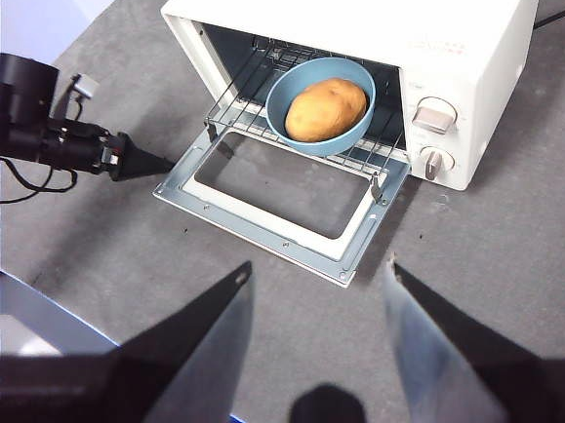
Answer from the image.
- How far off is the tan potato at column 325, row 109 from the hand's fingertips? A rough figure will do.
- It's 34 centimeters.
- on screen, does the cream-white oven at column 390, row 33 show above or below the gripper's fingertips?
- In the 2D image, the cream-white oven at column 390, row 33 is above the gripper's fingertips.
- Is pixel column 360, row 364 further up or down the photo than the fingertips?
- Pixel column 360, row 364 is further down in the photo.
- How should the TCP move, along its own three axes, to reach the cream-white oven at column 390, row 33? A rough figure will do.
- 6 centimeters to the right, 6 centimeters up and 30 centimeters forward from the fingertips.
